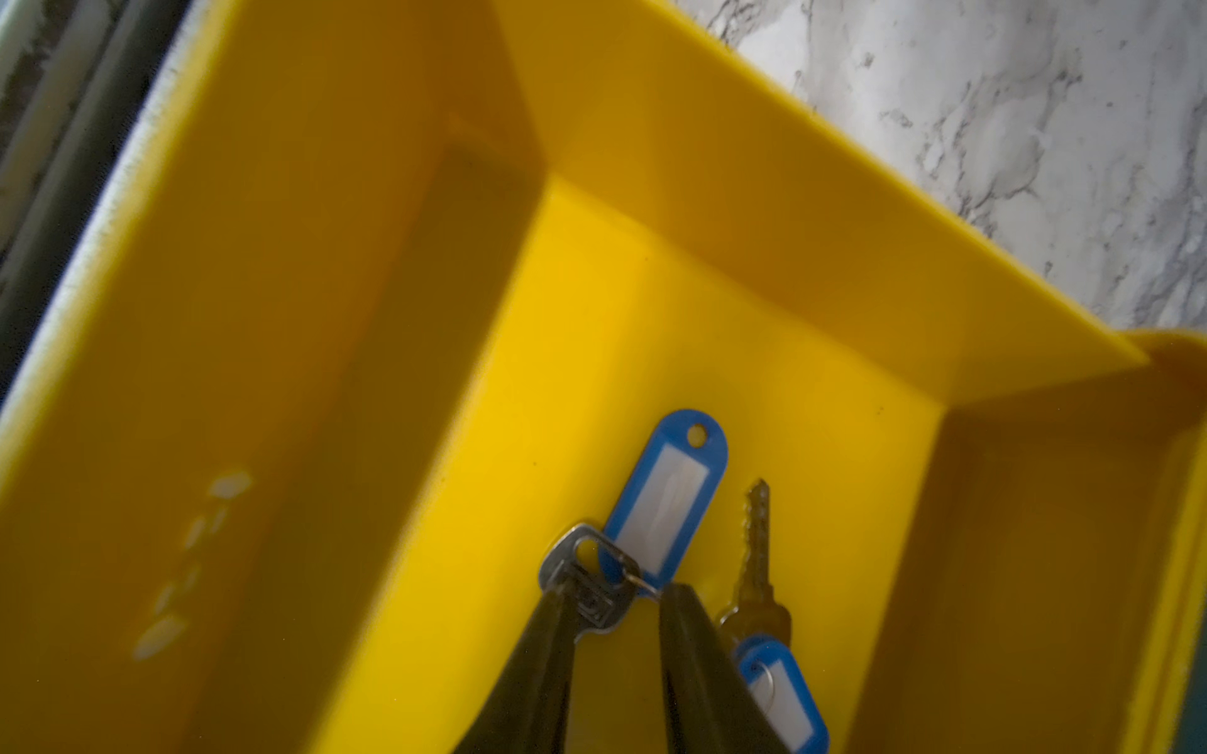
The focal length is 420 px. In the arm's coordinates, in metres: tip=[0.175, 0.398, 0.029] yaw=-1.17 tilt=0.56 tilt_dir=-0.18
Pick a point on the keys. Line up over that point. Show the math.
Keys: at (602, 606)
Where the gripper would land: (594, 590)
Gap right in the picture ≈ 0.002 m
Gap up in the picture ≈ -0.005 m
Picture right, in the arm's axes = (cos(yaw), sin(yaw)) = (cos(-1.17), sin(-1.17)) = (0.390, -0.921)
Picture up, in the arm's axes = (-sin(yaw), cos(yaw)) = (0.921, 0.390)
Move = gap right × picture right + gap up × picture up = 0.002 × (0.390, -0.921) + (-0.005) × (0.921, 0.390) = (-0.004, -0.004) m
Target = tip + move = (0.175, 0.398) + (-0.004, -0.004) = (0.171, 0.394) m
Distance to move = √((-0.004)² + (-0.004)²) = 0.006 m
Lined up before moving (within 0.02 m)? 0.006 < 0.02, so yes
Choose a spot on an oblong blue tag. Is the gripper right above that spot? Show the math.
Oblong blue tag: at (666, 503)
Where the gripper would land: (594, 590)
Gap right in the picture ≈ 0.019 m
Gap up in the picture ≈ 0.018 m
Picture right, in the arm's axes = (cos(yaw), sin(yaw)) = (cos(-1.17), sin(-1.17)) = (0.390, -0.921)
Picture up, in the arm's axes = (-sin(yaw), cos(yaw)) = (0.921, 0.390)
Move = gap right × picture right + gap up × picture up = 0.019 × (0.390, -0.921) + 0.018 × (0.921, 0.390) = (0.024, -0.010) m
Target = tip + move = (0.175, 0.398) + (0.024, -0.010) = (0.199, 0.388) m
Distance to move = √(0.024² + (-0.010)²) = 0.026 m
Lined up (within 0.02 m)? 0.026 ≥ 0.02, so no
